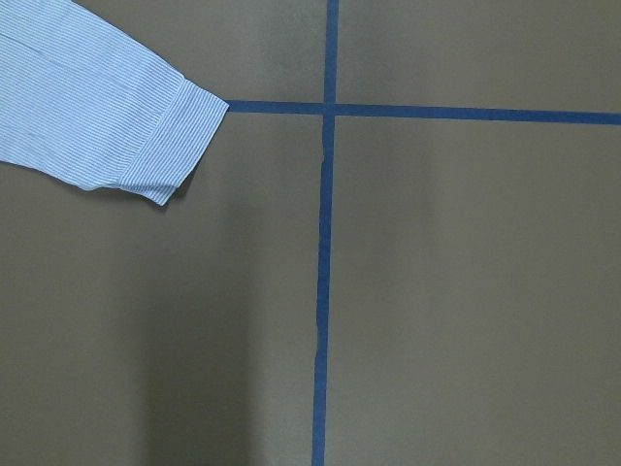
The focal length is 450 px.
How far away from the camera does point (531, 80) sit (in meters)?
0.384

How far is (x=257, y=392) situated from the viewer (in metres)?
0.361

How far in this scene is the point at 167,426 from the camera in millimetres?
357

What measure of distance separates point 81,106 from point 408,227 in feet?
0.958

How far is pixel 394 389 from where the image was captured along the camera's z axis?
1.190 feet

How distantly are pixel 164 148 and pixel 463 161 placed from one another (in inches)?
9.81

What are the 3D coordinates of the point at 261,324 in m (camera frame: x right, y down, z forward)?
(-0.041, 0.076, 0.365)

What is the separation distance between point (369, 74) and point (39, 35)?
0.927ft

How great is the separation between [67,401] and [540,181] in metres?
0.428

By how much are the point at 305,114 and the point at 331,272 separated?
135mm

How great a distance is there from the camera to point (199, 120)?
1.231ft

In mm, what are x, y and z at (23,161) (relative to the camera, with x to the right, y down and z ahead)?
(-239, -58, 371)

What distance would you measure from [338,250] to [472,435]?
7.21 inches

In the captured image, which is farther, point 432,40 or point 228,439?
point 432,40

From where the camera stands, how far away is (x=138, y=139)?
37.1 cm

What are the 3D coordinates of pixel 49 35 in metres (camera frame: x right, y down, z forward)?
(-0.222, -0.167, 0.380)

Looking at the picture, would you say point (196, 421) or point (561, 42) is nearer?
point (196, 421)

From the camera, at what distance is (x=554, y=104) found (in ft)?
1.255

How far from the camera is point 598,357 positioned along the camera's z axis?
36.7 centimetres

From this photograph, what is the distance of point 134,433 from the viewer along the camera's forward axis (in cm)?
35.7

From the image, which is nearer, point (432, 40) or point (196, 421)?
point (196, 421)
